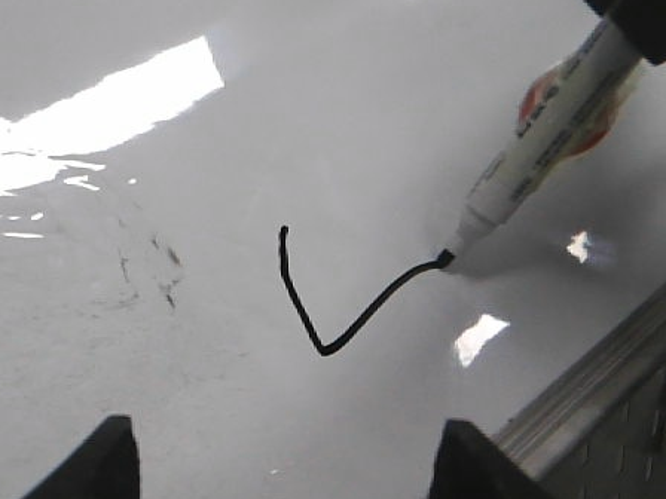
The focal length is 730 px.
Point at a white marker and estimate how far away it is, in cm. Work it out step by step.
Pixel: (571, 113)
Endpoints: (464, 210), (634, 48)
Size in the image = sqrt((634 - 464)**2 + (210 - 48)**2) = 235 px
Real size ~ 7.1 cm
Distance = focal length * real size / size in the image = 730 * 7.1 / 235 = 22.1 cm
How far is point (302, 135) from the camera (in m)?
0.25
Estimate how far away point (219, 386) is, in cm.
21.5
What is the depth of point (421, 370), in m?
0.24
